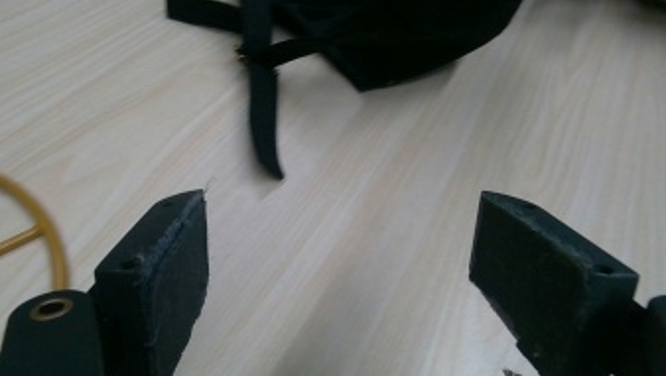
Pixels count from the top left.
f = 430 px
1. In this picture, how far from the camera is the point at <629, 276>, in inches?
2.7in
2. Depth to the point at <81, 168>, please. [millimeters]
182mm
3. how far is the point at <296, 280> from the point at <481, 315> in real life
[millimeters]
74mm
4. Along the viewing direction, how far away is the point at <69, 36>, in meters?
0.232m
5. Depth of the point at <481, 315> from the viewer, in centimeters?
17.2cm
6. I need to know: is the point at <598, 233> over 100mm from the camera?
yes
